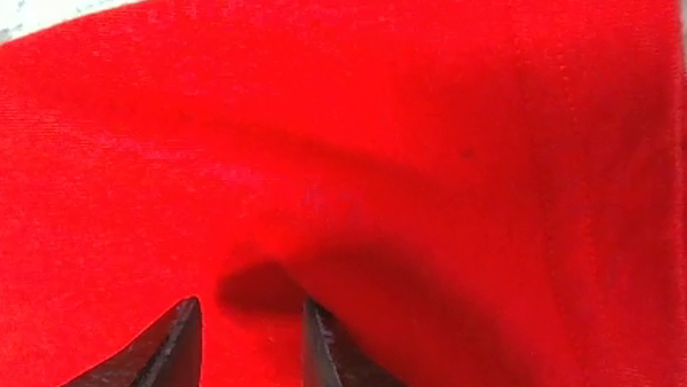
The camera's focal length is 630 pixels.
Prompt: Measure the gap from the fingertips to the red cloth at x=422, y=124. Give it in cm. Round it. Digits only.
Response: 6

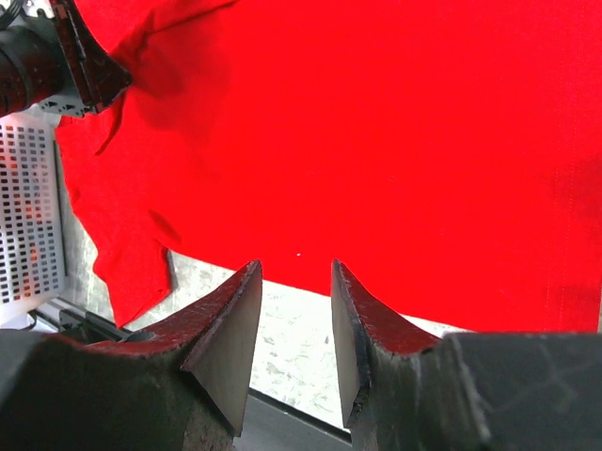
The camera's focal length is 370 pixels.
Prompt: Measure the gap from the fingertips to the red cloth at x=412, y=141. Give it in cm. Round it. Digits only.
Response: 13

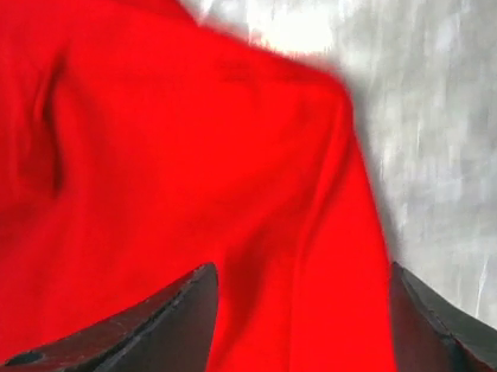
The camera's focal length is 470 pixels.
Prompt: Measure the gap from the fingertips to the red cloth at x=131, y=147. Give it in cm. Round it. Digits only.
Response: 16

